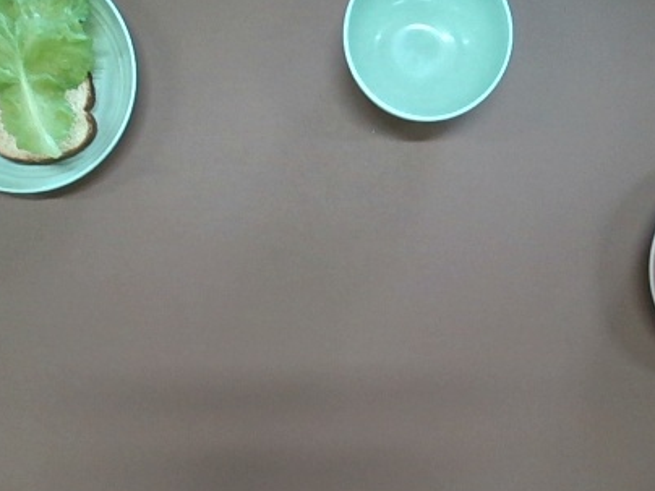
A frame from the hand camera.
Where along the depth axis is point (623, 250), counting from the camera, in inches? Use a full sentence.
Answer:
Point (623, 250) has a depth from the camera of 22.4 inches.
What depth would a depth sensor at the camera report for point (329, 245), in inches? Use a full sentence.
Answer:
Point (329, 245) lies at roughly 22.1 inches from the camera.
I'm wondering how far point (101, 459) is from point (623, 250). Report lengths in inches. Use a full sentence.
Answer:
The distance of point (623, 250) from point (101, 459) is about 20.1 inches.
Depth reading at point (101, 459), in inches? Use a full sentence.
Answer:
The camera sees point (101, 459) at a depth of 21.9 inches.
Tell me the distance from the camera to point (488, 273). Report lengths in inches. Use a full sentence.
Answer:
Point (488, 273) is at a depth of 22.3 inches.
Now find how far point (453, 140) is from point (625, 183). Report lengths in inches. Use a full sentence.
Answer:
The 3D distance between point (625, 183) and point (453, 140) comes to 6.2 inches.
